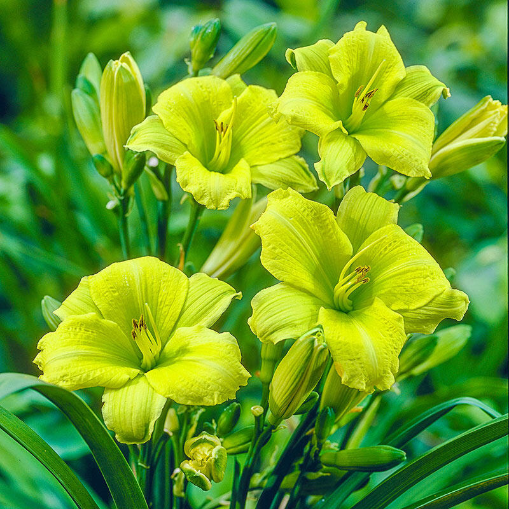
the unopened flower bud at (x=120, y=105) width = 1.9 cm.
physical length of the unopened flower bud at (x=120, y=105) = 5.1 cm.
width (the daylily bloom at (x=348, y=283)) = 7.8 cm.
